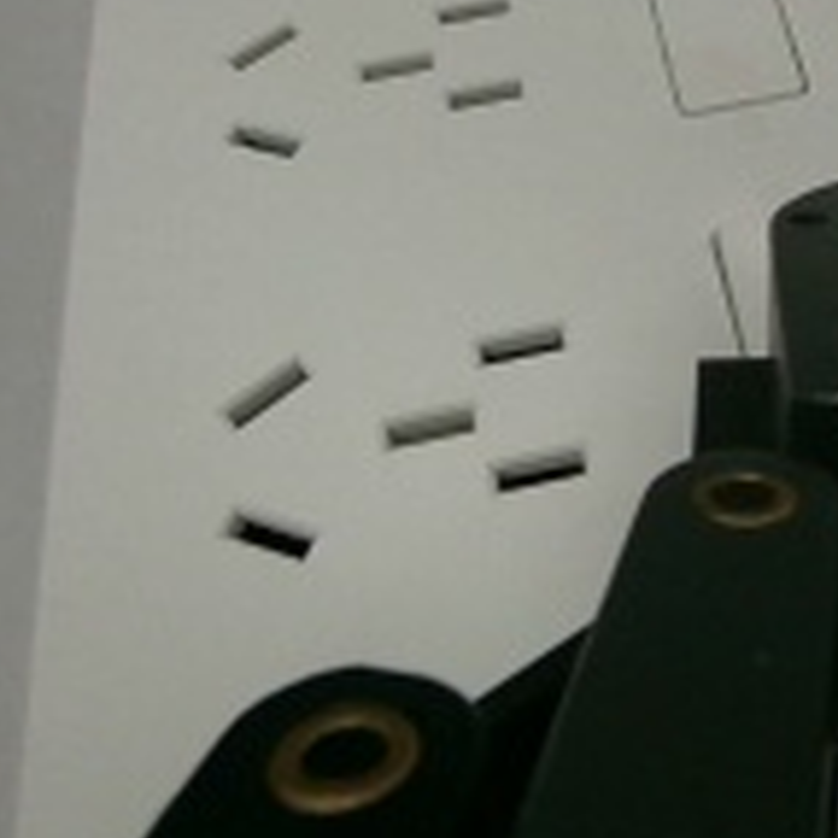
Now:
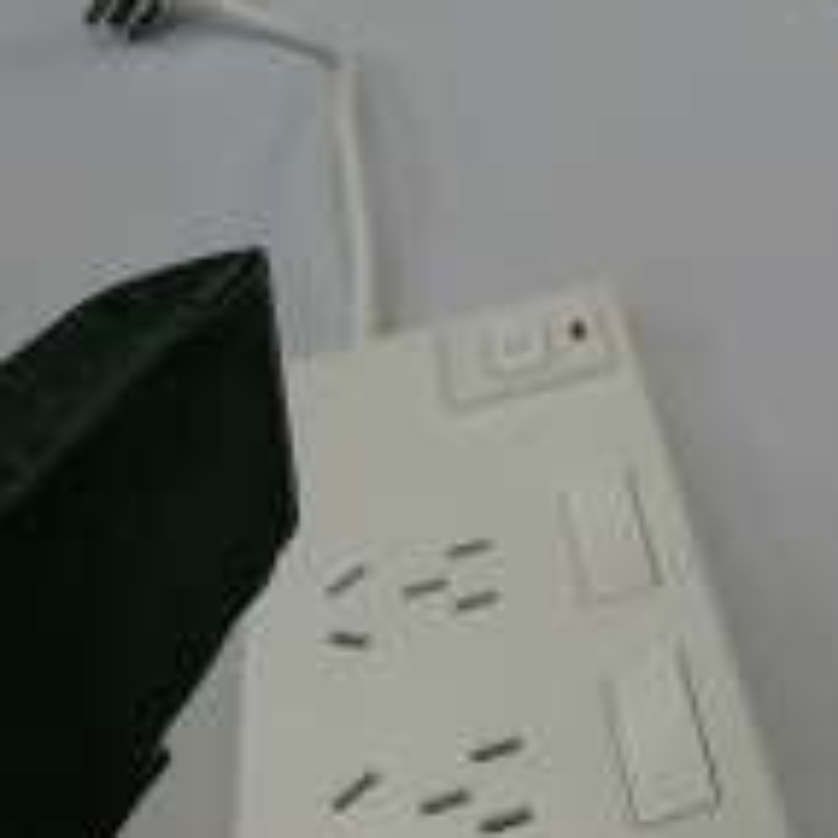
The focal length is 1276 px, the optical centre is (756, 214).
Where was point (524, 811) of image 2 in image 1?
[512, 85]
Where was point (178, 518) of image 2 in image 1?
on the gripper
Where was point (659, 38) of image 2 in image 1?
out of view
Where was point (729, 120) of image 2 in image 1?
out of view
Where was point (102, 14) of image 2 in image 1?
out of view
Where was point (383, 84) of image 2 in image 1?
out of view
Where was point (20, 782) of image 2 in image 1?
on the gripper
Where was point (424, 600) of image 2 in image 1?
out of view
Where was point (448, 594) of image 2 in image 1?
out of view
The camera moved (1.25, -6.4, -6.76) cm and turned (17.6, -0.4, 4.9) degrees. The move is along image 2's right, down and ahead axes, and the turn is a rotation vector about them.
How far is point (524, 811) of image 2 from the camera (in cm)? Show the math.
Match in image 1: (512, 85)
Lens distortion: small
With the camera's turn undone = (512, 85) rotated by (-17.6, 0.4, -4.9) degrees = (524, 502)
Parallax in y = 502 - 811 = -309 px
Pixels from centre = 502 - 214 = 288 px
Depth = (focal length * move down - pixels from centre * move ahead) / parallax = (1276 * (-6.4) - 288 * (-6.76)) / (-309) = (-8166.4 - (-1946.88)) / (-309) = -6219.52 / (-309) = 20.1 cm
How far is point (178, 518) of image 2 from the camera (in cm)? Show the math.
Match in image 1: it moves with the camera, so can't triangulate
Depth by eye: about 7.9 cm
